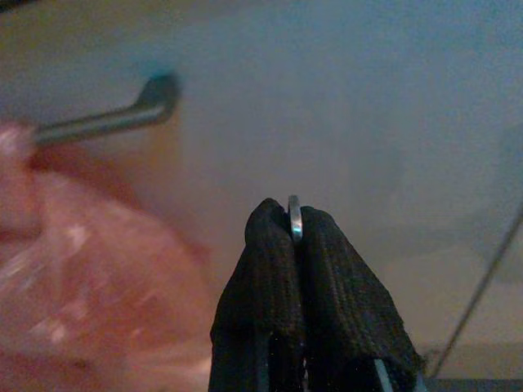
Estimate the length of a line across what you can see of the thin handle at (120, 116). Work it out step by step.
Real size ≈ 6.4 cm
Opposite edges: (58, 143), (178, 91)
Apparent size = √((178 - 58)² + (143 - 91)²) = 131 px
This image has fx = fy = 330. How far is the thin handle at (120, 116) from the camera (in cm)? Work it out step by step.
Depth = focal length · real size / apparent size = 330 · 6.4 / 131 = 16.1 cm
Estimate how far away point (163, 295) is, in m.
0.205
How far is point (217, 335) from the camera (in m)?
0.062
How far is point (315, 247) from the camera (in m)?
0.073
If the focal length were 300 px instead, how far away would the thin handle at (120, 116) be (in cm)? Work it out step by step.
Depth = focal length · real size / apparent size = 300 · 6.4 / 131 = 14.7 cm
